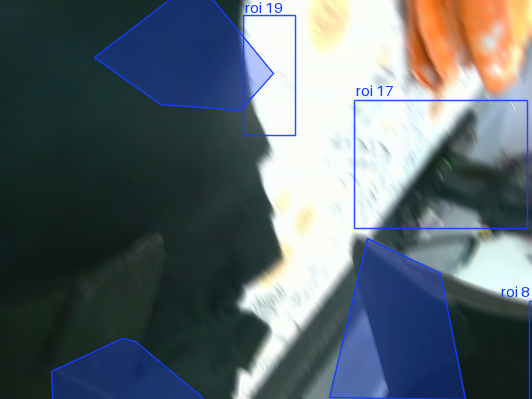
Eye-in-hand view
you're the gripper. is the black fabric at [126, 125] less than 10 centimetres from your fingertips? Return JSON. {"value": true}
